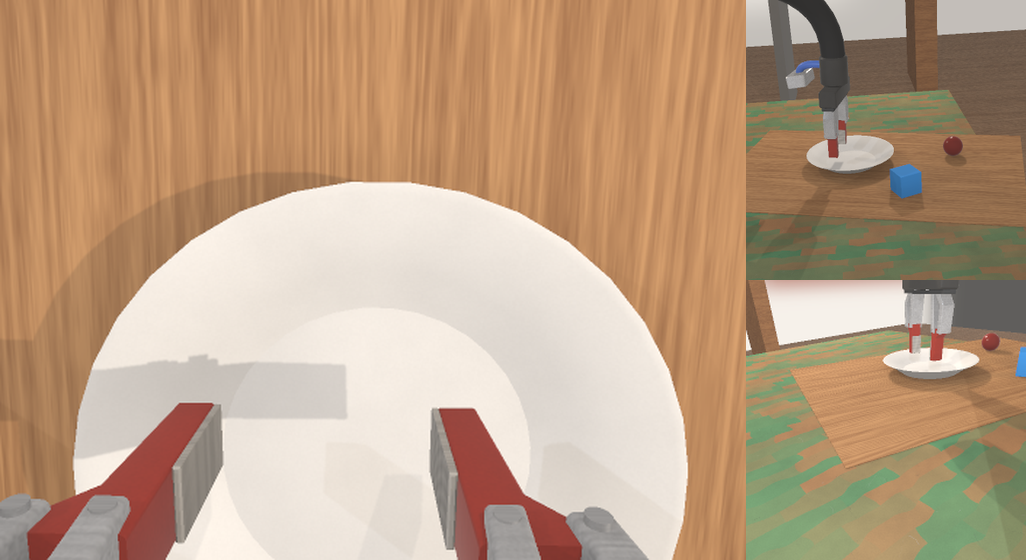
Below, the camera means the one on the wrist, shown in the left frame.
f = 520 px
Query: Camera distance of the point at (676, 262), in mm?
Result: 163mm or so.
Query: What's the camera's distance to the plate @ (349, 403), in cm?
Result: Roughly 16.5cm from the viewpoint.
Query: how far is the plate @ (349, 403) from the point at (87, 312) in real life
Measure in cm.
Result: The distance is about 8.8cm.
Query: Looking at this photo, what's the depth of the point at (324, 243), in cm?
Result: Estimated at 14.6cm.
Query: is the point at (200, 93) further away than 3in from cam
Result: Yes.
